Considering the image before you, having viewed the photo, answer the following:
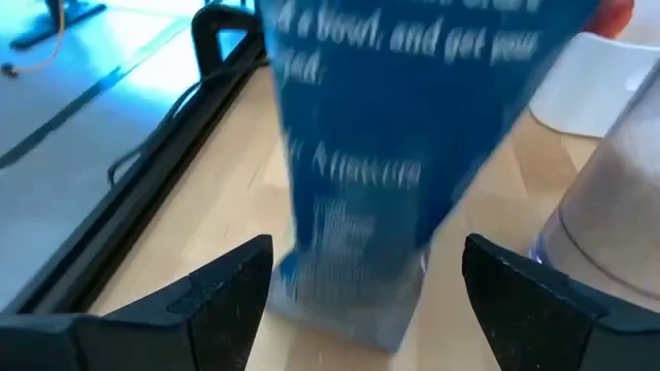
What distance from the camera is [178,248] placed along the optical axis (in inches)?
7.49

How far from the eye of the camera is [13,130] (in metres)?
1.416

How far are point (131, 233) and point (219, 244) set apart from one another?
1.96 inches

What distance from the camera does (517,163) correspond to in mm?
272

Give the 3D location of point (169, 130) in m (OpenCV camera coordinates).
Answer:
(-0.118, -0.042, 0.240)

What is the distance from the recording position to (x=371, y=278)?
0.116m

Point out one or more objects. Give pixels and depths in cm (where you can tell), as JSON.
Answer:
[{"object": "milk glass", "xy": [608, 206]}, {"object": "cereal box", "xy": [360, 176], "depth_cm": 8.4}]

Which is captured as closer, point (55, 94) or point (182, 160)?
point (182, 160)

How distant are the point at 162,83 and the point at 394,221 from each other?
1977 millimetres

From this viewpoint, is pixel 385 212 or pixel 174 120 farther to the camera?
pixel 174 120

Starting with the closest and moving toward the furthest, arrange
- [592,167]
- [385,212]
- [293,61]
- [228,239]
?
[293,61] < [385,212] < [592,167] < [228,239]

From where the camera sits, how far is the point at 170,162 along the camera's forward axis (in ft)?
0.729

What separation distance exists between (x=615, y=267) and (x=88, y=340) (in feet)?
0.627

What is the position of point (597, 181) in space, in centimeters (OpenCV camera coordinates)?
(11.8, -0.3, 14.7)

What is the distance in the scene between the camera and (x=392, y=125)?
7.3 cm

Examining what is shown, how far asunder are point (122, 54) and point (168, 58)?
26.6 centimetres

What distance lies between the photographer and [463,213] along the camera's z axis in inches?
9.06

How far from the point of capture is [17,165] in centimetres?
128.1
